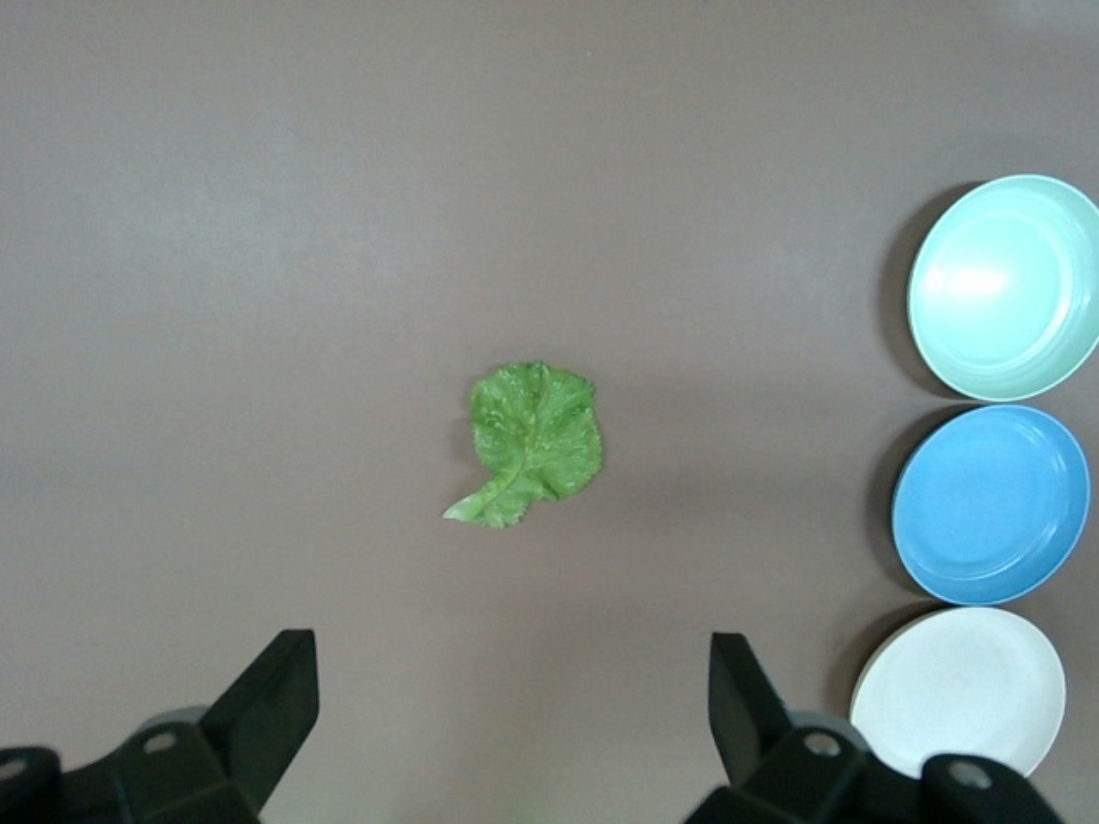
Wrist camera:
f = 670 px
1. Test: the blue plate seen at (x=993, y=493) width greater than 10 centimetres? Return a boolean.
True
2. Give me the direct distance from the blue plate seen at (x=993, y=493) to the crinkled green lettuce seen at (x=536, y=433). In cm, please. Round it. Don't use digits.
Forty-five centimetres.
